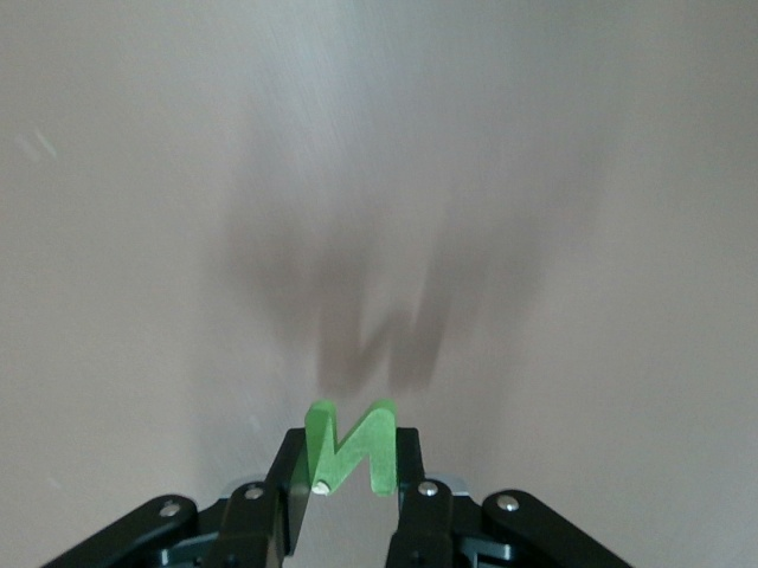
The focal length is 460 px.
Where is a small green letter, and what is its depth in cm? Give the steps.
Location: (333, 460)
Edge pixels: (307, 446), (394, 446)
Span in pixels = 394 - 307 = 87 px
True span ≈ 2.8 cm
Distance = focal length × true span / span in pixels = 460 × 2.8 / 87 = 14.8 cm
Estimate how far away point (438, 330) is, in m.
0.184
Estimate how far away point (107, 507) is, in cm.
19.1
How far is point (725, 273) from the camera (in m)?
0.185
